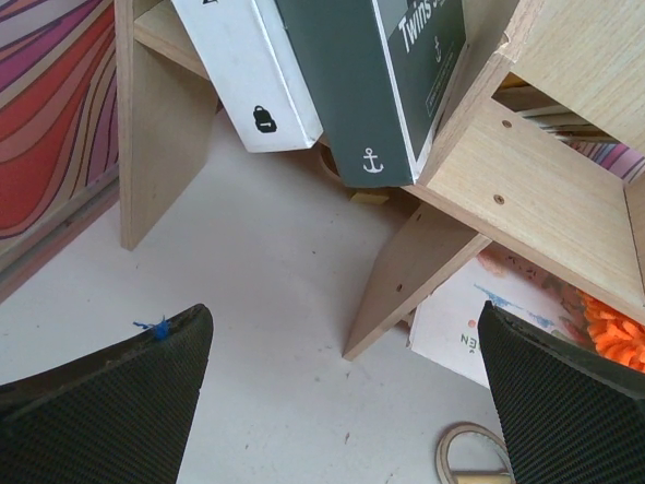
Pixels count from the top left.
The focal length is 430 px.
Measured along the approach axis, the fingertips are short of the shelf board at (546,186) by 166mm.
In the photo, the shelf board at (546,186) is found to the right of the gripper.
